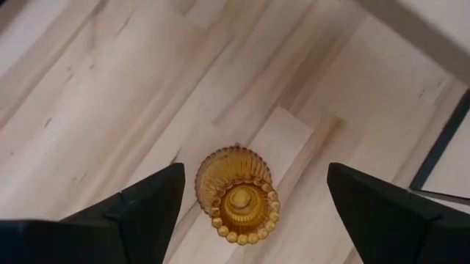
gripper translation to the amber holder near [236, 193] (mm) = left by 10, down by 28, forward by 27
